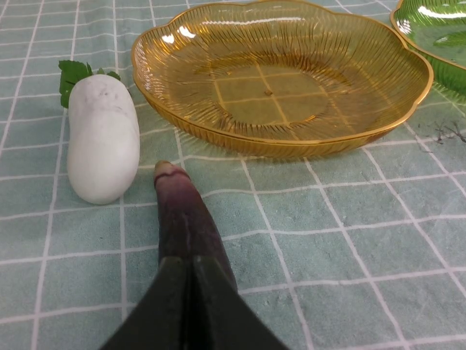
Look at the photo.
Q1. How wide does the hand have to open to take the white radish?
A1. About 4.5 centimetres

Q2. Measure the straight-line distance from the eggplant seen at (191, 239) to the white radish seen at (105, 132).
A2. About 9.2 centimetres

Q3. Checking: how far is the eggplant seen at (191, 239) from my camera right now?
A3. About 22.9 centimetres

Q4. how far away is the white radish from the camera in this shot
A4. About 27.4 centimetres

